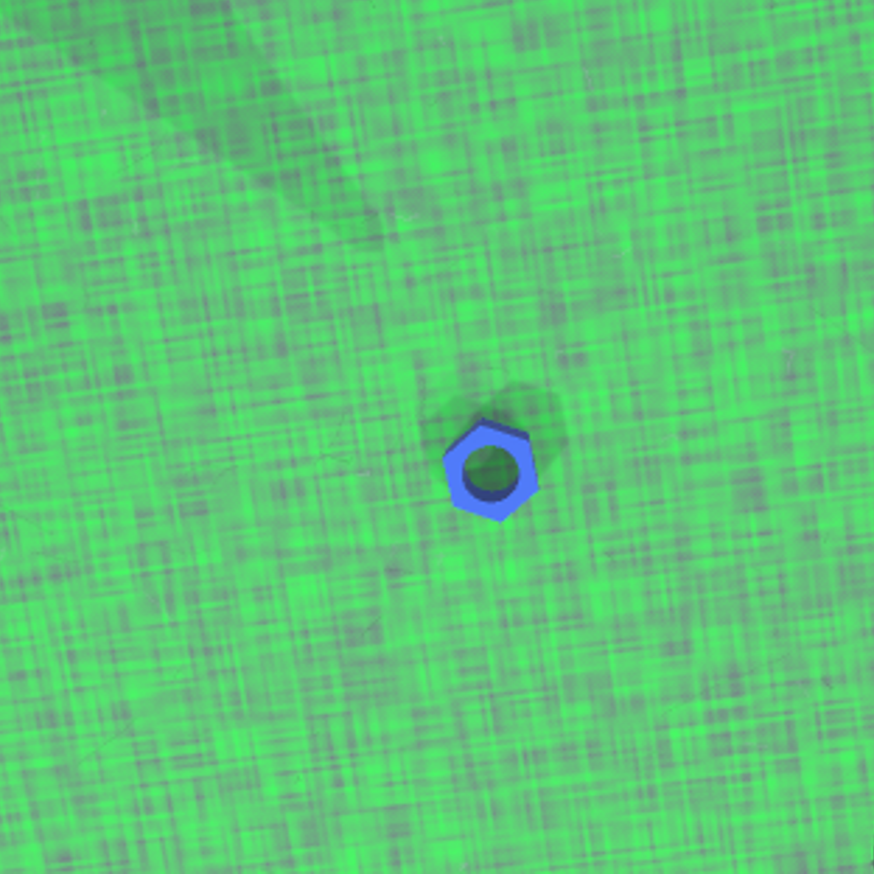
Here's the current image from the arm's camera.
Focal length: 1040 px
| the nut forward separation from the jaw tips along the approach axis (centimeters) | 10 |
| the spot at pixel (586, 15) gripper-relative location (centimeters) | right 3; up 9; forward 11 |
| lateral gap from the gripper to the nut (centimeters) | right 1 |
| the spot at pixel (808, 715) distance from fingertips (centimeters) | 13 |
